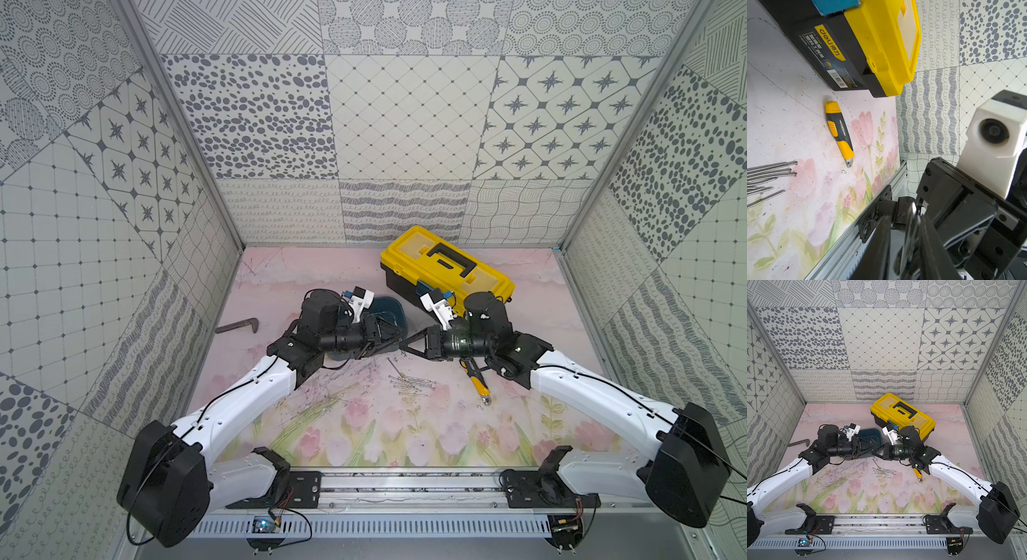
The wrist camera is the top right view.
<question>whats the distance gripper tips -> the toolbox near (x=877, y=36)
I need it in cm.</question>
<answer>21.3 centimeters</answer>
